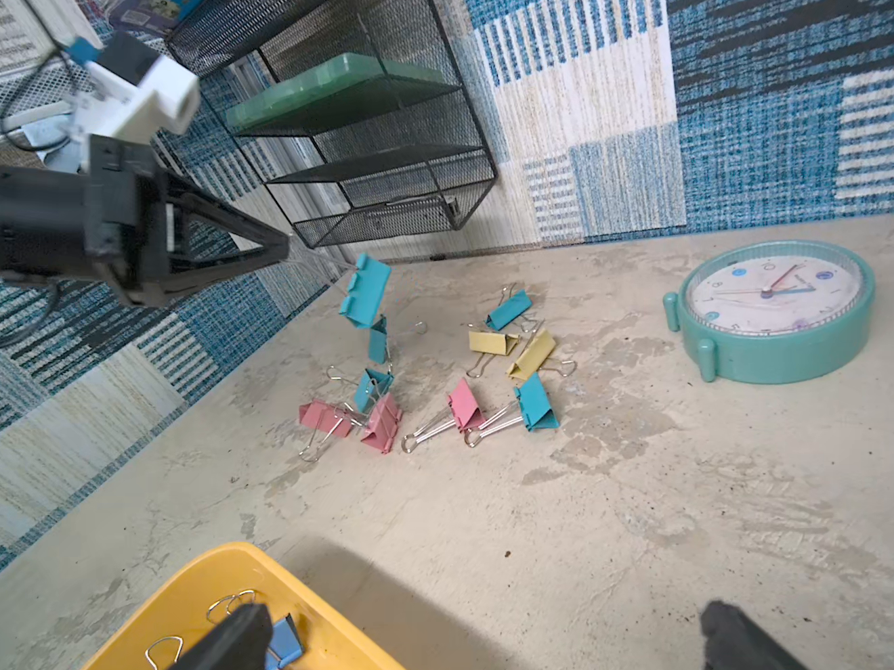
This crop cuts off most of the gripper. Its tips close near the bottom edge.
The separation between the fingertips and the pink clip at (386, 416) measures 35.8 cm.
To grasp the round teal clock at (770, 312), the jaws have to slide right.
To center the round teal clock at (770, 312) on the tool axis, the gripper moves 20.5 cm right and 2.2 cm down.
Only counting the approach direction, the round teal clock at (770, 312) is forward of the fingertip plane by 25.5 cm.
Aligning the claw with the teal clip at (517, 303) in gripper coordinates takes 3.2 cm right and 7.6 cm down.
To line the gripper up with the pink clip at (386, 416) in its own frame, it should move 9.8 cm left and 14.2 cm down.
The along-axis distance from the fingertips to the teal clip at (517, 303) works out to 43.5 cm.
